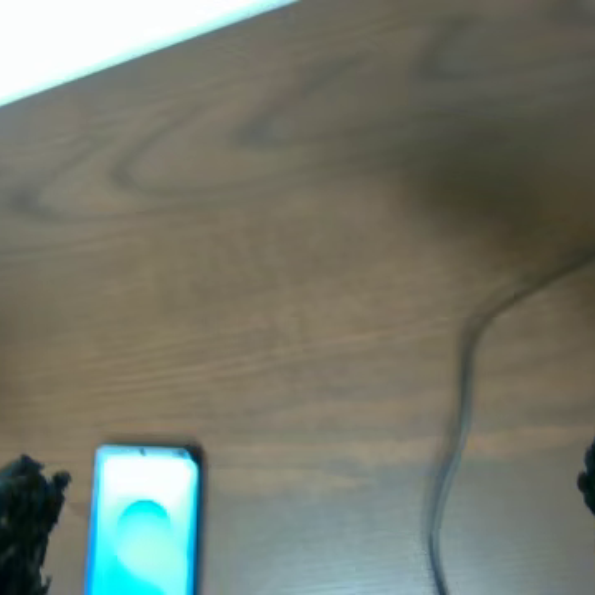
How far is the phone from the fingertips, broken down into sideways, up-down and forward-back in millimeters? 97 to the left; 196 down; 177 forward
